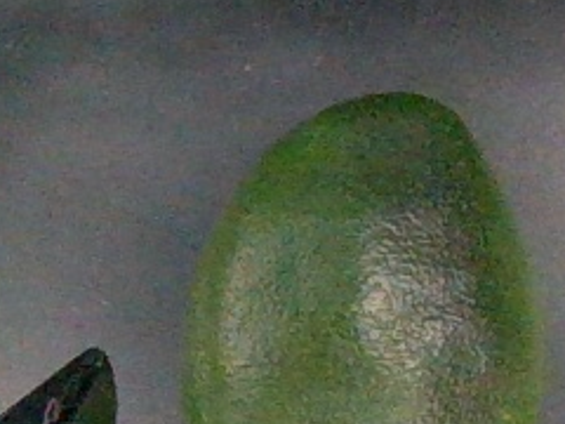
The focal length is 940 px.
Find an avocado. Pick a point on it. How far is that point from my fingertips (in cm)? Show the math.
Where the fingertips would meet: at (495, 391), depth ≈ 10.0 cm
Avocado: at (363, 408), depth ≈ 12.7 cm
Ahead = object depth - fingertip depth = 12.7 - 10.0 = 2.7 cm
Right of the fingertips ≈ -1.6 cm
Down from the fingertips ≈ 0.8 cm
Total distance = √(ahead² + right² + down²) = √(2.7² + (-1.6)² + 0.8²) = 3.2 cm
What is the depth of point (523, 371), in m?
0.138
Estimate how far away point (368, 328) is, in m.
0.128
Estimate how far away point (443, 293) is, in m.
0.131
